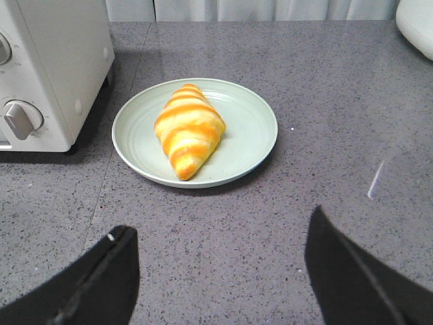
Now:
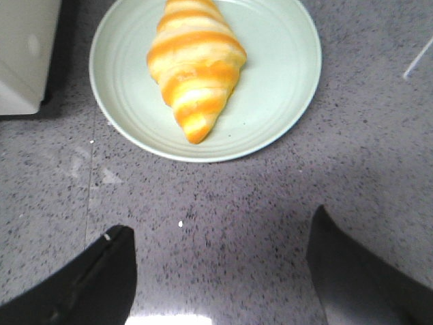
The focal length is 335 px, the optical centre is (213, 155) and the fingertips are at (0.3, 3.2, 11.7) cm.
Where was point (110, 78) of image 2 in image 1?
[125, 138]
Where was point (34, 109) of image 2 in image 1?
[67, 148]
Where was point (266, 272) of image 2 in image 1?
[234, 274]
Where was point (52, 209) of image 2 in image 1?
[61, 222]
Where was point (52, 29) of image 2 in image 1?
[91, 102]
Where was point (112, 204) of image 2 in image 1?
[111, 221]
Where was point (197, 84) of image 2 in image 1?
[188, 135]
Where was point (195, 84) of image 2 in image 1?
[187, 135]
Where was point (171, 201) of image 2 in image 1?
[160, 220]
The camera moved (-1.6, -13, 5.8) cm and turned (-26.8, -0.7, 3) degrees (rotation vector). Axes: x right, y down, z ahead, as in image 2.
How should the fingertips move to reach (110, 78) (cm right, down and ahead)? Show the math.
In image 1: (125, 138)
Lens distortion: small
With the camera's turn undone = (125, 138) rotated by (26.8, 0.7, -3) degrees = (112, -30)
Parallax in y = -30 - 78 = -108 px
Pixels from centre = -30 - 155 = -185 px
Depth = (focal length * move down - pixels from centre * move ahead) / parallax = (335 * (-13) - (-185) * 5.8) / (-108) = (-4355 - (-1073)) / (-108) = -3282 / (-108) = 30.4 cm
Right of the camera = (x - centre x) * depth / focal length = (110 - 213) * 30.4 / 335 = -9.3 cm
Down from the camera = (y - centre y) * depth / focal length = (78 - 155) * 30.4 / 335 = -7.0 cm
Offset = (right, down, depth) - fingertips = (-9.3, -7.0, 30.4) - (0.3, 3.2, 11.7) = (-9.6, -10.2, 18.7) cm
Between the fingers? no
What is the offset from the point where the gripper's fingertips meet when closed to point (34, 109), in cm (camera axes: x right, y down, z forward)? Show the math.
In image 1: (67, 148)
Lens distortion: small
With the camera's turn undone = (67, 148) rotated by (26.8, 0.7, -3) degrees = (49, -13)
Parallax in y = -13 - 109 = -122 px
Pixels from centre = -13 - 155 = -168 px
Depth = (focal length * move down - pixels from centre * move ahead) / parallax = (335 * (-13) - (-168) * 5.8) / (-122) = (-4355 - (-974.4)) / (-122) = -3380.6 / (-122) = 27.7 cm
Right of the camera: about -14.6 cm
Down from the camera: about -3.7 cm
Offset = (right, down, depth) - fingertips = (-14.6, -3.7, 27.7) - (0.3, 3.2, 11.7) = (-14.9, -6.9, 16.0) cm
Between the fingers? no
